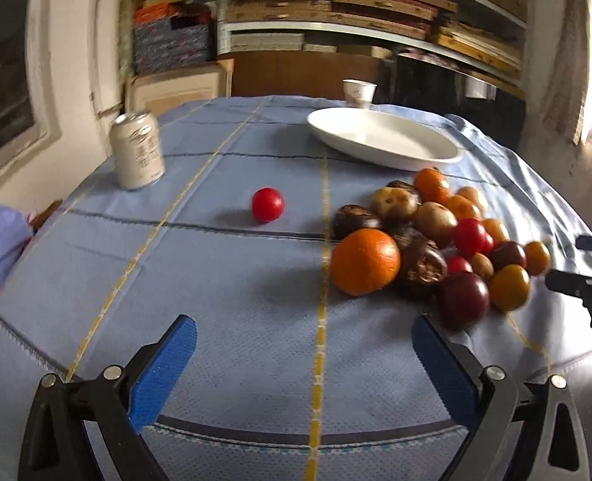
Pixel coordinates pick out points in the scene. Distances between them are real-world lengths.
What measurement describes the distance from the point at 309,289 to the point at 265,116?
0.453 m

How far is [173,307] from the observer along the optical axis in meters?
0.162

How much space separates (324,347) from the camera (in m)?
0.143

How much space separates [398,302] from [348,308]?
3.7 centimetres

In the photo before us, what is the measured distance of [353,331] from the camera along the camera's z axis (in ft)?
0.502

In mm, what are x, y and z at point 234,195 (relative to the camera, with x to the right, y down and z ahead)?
(-65, -49, 274)

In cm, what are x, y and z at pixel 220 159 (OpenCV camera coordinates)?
(-10.5, -11.3, 34.4)

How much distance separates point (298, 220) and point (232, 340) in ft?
0.432

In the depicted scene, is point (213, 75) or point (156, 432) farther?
point (213, 75)

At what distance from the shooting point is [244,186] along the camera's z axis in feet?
0.941

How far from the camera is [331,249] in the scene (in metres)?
0.216

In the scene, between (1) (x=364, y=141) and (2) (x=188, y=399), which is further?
(1) (x=364, y=141)

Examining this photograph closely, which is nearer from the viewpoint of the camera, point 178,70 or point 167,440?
point 167,440

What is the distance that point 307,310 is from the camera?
0.546ft

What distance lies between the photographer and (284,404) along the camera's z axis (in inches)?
4.43

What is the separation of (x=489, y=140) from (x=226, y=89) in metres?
1.220

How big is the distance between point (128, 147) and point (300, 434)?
31.2 centimetres

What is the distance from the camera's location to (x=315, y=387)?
0.121 m

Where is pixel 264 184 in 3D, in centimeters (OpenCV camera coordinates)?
(-3.5, -6.2, 29.0)

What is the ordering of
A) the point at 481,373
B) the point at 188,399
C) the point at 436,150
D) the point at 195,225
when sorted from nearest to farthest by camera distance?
the point at 481,373, the point at 188,399, the point at 195,225, the point at 436,150

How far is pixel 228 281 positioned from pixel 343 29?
1.460m

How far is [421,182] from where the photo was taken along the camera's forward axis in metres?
0.264

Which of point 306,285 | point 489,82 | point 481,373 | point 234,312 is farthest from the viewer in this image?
point 489,82
